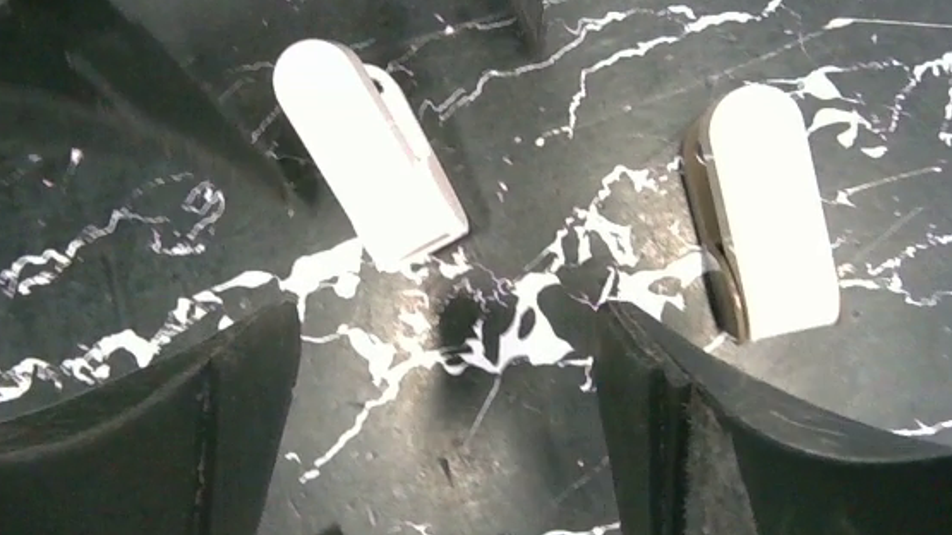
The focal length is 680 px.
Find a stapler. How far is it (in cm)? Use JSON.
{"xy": [760, 213], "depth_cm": 16.2}
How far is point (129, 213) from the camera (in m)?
0.234
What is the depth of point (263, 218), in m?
0.225
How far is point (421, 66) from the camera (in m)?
0.219
